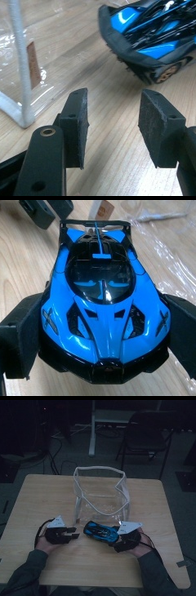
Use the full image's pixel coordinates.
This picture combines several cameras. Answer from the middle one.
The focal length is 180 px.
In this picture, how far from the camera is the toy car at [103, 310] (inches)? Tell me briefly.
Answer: The z-distance from the camera to the toy car at [103, 310] is 3.1 inches.
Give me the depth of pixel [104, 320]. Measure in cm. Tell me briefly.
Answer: The depth of pixel [104, 320] is 7.6 centimeters.
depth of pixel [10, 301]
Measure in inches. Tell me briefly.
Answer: Pixel [10, 301] lies at roughly 7.1 inches from the camera.
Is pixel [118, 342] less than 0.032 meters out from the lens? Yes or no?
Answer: No
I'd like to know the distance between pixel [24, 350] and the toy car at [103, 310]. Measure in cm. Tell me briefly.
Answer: distance from pixel [24, 350] to the toy car at [103, 310] is roughly 3.6 centimeters
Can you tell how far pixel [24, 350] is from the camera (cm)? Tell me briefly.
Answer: Measured from the camera, pixel [24, 350] is 6.7 centimeters away.
